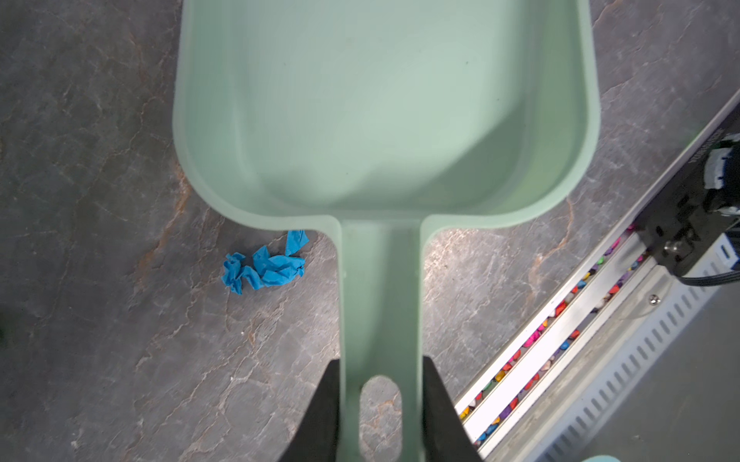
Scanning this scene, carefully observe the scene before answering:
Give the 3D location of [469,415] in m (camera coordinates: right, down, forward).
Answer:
(0.086, 0.159, 0.236)

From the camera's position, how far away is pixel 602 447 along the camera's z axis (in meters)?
0.256

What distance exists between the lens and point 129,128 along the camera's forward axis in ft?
0.572

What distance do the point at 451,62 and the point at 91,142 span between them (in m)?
0.229

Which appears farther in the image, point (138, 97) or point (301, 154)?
point (138, 97)

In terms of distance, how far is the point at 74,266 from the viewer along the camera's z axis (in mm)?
176

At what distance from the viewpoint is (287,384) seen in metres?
0.204

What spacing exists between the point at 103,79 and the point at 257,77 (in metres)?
0.138

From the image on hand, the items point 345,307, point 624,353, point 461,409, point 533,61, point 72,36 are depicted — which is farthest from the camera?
point 624,353

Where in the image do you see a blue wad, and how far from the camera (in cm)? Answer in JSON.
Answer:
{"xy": [264, 266], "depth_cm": 19.1}

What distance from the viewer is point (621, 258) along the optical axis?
0.247 meters

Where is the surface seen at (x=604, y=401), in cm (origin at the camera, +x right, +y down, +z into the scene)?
(22.4, 15.9, 25.3)

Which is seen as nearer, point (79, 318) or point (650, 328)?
point (79, 318)

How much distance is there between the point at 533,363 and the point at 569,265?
9.1 cm

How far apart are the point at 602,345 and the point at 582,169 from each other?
0.839 feet

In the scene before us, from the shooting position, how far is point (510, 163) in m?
0.114

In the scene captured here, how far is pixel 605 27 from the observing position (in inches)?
8.72

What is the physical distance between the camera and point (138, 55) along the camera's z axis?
17.2 cm
